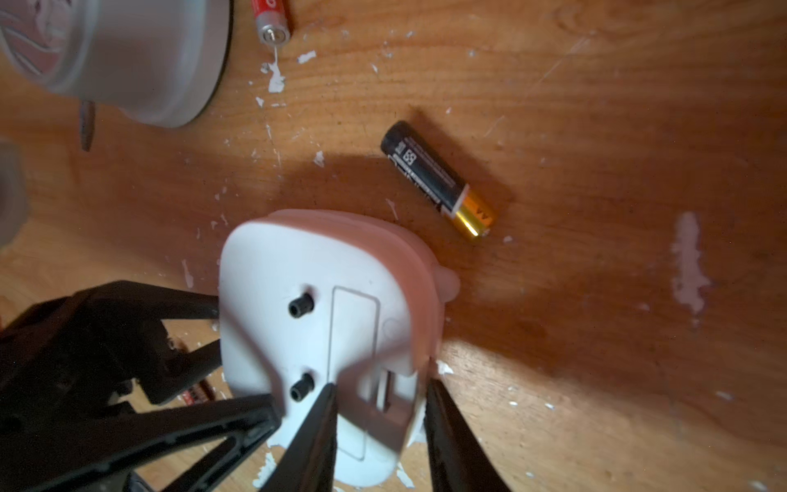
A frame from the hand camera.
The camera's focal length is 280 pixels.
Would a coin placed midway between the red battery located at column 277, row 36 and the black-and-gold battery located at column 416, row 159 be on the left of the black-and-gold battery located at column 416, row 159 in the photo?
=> Yes.
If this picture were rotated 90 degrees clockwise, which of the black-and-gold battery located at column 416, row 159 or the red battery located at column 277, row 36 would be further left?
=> The black-and-gold battery.
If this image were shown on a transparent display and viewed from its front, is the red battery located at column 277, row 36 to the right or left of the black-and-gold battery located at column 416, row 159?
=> Left.
